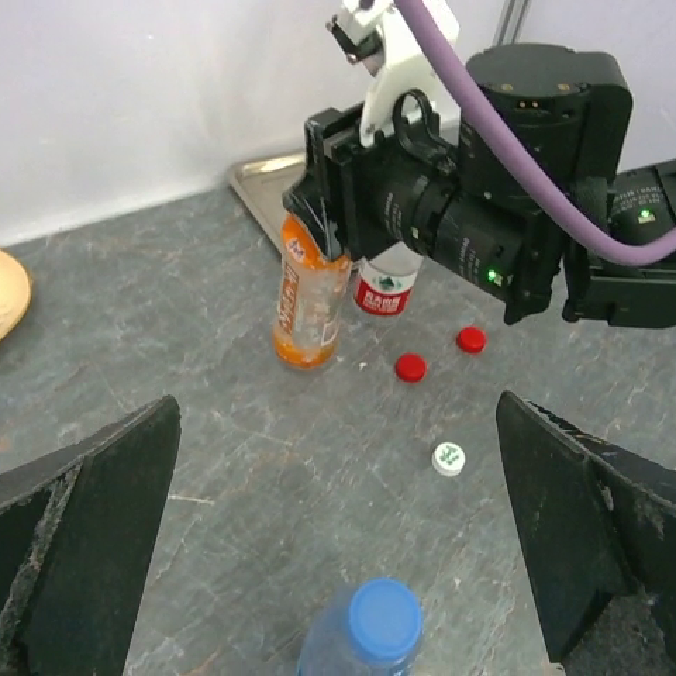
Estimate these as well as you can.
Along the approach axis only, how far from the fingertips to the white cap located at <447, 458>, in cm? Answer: approx. 16.7 centimetres
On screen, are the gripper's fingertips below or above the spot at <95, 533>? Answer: above
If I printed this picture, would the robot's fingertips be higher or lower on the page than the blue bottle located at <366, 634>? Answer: higher
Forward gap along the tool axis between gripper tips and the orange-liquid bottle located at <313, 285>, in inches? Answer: approx. 9.6 inches
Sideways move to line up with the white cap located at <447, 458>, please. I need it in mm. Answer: right: 99 millimetres
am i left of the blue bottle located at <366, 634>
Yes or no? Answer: yes
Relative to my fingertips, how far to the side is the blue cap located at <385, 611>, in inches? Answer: right: 0.7 inches
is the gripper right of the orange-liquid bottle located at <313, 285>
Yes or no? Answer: yes
